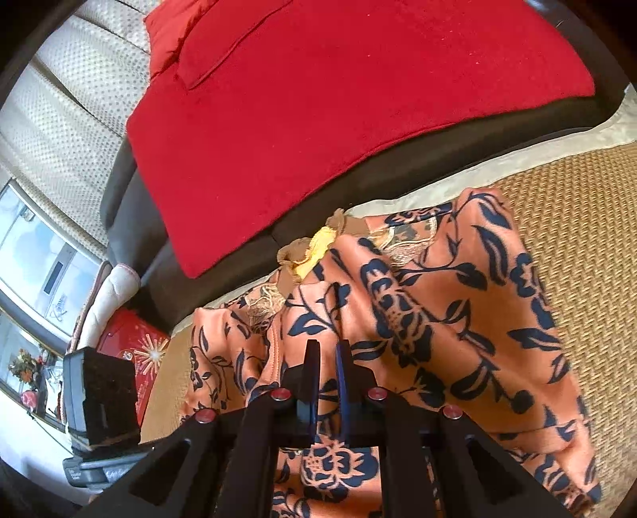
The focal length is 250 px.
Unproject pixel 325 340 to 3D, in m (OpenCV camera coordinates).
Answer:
(0.002, 0.046, 0.174)

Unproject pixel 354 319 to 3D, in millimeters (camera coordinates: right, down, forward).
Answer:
(25, 34, 192)

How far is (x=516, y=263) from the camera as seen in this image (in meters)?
0.120

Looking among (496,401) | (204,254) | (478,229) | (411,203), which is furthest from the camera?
(204,254)

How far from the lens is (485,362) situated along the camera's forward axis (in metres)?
0.103

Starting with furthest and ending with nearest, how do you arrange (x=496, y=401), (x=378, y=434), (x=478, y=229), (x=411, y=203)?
(x=411, y=203) > (x=478, y=229) > (x=496, y=401) > (x=378, y=434)

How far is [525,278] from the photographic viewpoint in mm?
113

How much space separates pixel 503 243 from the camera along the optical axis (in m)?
0.130

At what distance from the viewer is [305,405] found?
76 millimetres

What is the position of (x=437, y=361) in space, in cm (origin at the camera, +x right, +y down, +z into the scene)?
(6.6, 4.8, 12.3)

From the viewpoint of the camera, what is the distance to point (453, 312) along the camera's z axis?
150 millimetres

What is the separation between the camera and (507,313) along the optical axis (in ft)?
0.381

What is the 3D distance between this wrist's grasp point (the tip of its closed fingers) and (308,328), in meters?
0.058

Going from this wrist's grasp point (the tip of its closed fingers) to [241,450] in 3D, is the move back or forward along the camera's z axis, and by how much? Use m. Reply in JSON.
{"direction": "back", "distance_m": 0.078}

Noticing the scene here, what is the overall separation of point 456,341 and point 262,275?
1.005 ft

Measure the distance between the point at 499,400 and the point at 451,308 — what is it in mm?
74

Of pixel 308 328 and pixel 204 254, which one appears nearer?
pixel 308 328

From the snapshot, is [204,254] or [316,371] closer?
[316,371]

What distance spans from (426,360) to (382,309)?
0.148ft

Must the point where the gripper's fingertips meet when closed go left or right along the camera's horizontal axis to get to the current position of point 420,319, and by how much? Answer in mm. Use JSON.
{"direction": "right", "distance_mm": 56}

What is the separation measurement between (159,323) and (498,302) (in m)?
0.672

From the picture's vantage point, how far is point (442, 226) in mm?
191

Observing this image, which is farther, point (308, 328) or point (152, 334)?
point (152, 334)

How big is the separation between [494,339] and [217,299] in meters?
0.435

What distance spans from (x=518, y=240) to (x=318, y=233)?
0.755ft

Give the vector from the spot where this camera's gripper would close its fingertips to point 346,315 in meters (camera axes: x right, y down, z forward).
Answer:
(0.018, -0.005, 0.068)

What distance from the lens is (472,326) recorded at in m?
0.134
